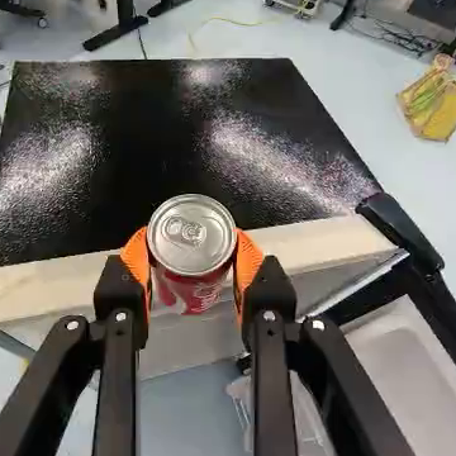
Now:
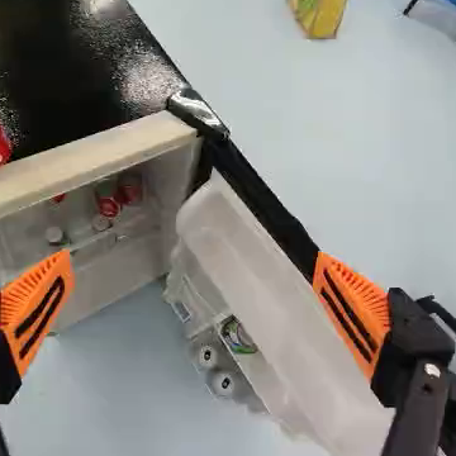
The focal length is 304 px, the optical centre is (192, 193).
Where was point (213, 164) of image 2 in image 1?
[408, 291]
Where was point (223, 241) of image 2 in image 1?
[376, 379]
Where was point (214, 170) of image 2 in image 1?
[406, 298]
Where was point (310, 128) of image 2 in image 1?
hidden
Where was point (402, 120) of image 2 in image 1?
out of view
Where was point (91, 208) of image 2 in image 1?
hidden
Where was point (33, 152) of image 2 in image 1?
hidden
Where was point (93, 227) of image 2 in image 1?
hidden
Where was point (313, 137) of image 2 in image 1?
hidden
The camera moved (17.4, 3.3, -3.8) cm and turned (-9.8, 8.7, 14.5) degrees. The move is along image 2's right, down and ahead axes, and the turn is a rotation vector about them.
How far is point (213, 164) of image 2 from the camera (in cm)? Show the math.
Match in image 1: (408, 291)
Lens distortion: small
With the camera's turn undone = (408, 291) rotated by (9.8, -8.7, -14.5) degrees = (350, 186)
Parallax in x = 350 - 213 = 137 px
Pixels from centre = 350 - 192 = 158 px
Depth = (focal length × move right - pixels from centre × move ahead) / parallax = (304 × 17.4 - 158 × (-3.8)) / 137 = (5289.6 - (-600.4)) / 137 = 5890 / 137 = 43.0 cm
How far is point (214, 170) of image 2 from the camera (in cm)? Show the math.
Match in image 1: (406, 298)
Lens distortion: small
With the camera's turn undone = (406, 298) rotated by (9.8, -8.7, -14.5) degrees = (349, 192)
Parallax in x = 349 - 214 = 135 px
Pixels from centre = 349 - 192 = 157 px
Depth = (focal length × move right - pixels from centre × move ahead) / parallax = (304 × 17.4 - 157 × (-3.8)) / 135 = (5289.6 - (-596.6)) / 135 = 5886.2 / 135 = 43.6 cm
